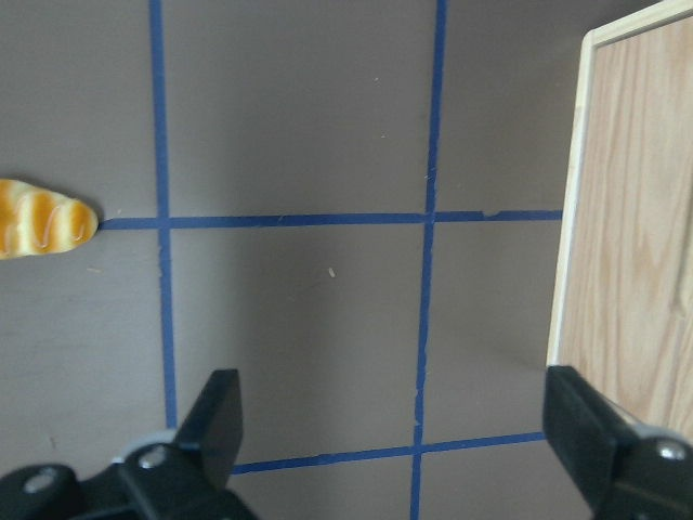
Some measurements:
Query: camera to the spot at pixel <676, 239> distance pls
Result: 0.373 metres
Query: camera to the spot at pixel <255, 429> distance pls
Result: 0.491 metres
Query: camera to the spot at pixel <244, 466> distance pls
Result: 0.497 metres
